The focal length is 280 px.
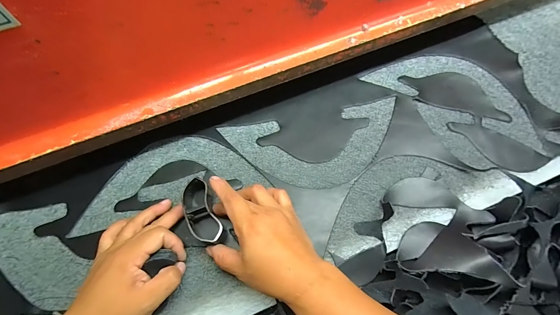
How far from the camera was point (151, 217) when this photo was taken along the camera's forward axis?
1.081ft

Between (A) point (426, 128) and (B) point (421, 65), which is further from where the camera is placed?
(B) point (421, 65)

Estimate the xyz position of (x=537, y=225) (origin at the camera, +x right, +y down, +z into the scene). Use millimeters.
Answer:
(290, 77, 311)

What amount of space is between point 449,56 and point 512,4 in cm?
18.4

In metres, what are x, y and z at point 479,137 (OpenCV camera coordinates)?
(0.279, -0.028, 0.385)

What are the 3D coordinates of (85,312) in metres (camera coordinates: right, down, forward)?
(-0.174, 0.138, 0.246)

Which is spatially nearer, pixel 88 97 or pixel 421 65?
pixel 88 97

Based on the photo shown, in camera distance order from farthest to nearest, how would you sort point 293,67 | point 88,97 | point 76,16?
point 293,67
point 88,97
point 76,16

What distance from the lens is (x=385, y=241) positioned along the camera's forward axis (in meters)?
0.327

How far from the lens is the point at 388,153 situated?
378 mm

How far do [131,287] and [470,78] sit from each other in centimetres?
52.9

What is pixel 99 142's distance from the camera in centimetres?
33.2

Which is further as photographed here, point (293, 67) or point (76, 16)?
point (293, 67)

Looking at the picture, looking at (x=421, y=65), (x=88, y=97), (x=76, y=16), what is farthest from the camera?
(x=421, y=65)

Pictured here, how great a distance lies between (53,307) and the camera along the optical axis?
306 mm

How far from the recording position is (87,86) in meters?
0.294

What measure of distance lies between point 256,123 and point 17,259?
0.334 metres

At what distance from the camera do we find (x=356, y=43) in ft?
1.235

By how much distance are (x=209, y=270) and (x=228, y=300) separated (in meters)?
0.039

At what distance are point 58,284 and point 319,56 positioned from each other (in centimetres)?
41.7

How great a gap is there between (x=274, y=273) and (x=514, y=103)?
16.65 inches

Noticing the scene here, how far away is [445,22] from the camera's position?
0.412 metres

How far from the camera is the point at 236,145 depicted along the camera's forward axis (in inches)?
15.38
